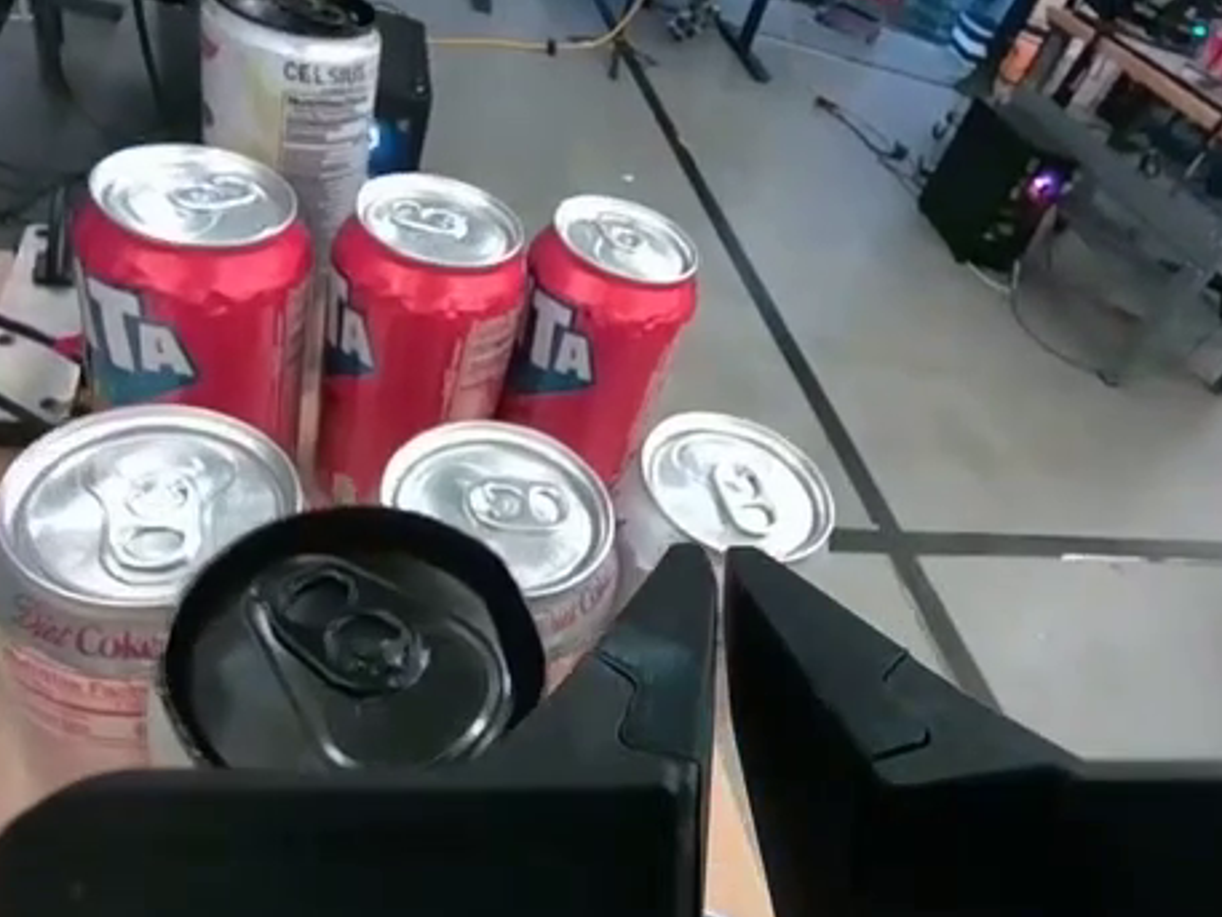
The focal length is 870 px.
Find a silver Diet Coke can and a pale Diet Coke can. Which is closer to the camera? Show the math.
Silver Diet Coke can: at (720, 490), depth ≈ 22.7 cm
Pale Diet Coke can: at (151, 479), depth ≈ 17.6 cm
Comparison: 17.6 < 22.7
Closer: pale Diet Coke can
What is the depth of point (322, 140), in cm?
29.9
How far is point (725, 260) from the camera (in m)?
2.648
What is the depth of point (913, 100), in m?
4.427
